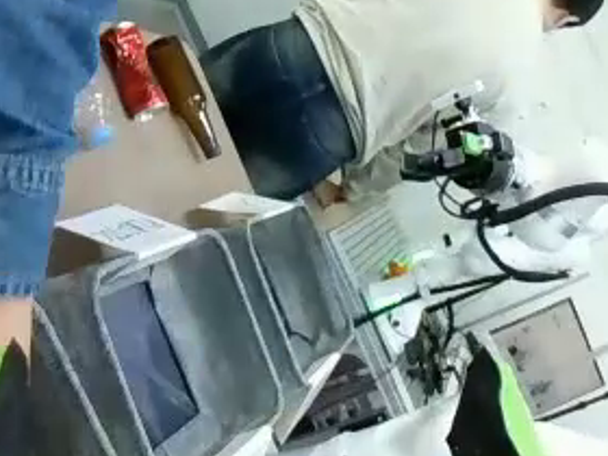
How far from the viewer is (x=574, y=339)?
2960 millimetres

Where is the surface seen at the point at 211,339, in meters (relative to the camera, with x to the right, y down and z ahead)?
(-0.103, 0.127, 0.884)

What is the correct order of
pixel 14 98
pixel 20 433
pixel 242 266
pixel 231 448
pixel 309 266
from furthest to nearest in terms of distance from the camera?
pixel 309 266 → pixel 242 266 → pixel 231 448 → pixel 14 98 → pixel 20 433

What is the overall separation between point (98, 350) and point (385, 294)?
5.366 ft

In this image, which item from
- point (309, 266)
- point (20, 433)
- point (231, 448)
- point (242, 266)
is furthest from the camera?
point (309, 266)

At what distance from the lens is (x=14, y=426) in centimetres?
12.3

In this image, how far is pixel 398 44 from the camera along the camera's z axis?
5.337ft

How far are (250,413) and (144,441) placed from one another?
0.918 ft

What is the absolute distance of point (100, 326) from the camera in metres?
0.60

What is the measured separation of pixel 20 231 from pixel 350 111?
1.30 m

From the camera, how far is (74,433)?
0.55 metres

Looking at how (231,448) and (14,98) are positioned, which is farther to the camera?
(231,448)

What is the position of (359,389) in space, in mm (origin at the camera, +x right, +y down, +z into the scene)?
(176, 492, 2375)

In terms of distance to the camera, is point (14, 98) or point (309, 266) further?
point (309, 266)

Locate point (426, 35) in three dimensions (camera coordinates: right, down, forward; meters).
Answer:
(0.266, -0.401, 1.624)

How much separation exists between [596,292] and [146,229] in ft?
8.41

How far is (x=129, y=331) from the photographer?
0.81 m

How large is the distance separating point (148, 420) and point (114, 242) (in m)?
0.20

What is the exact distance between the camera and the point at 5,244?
0.39 meters

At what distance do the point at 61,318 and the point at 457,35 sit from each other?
1.24 m

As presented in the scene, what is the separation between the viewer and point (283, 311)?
1.19 metres

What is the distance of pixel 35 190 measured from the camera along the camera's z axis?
402mm
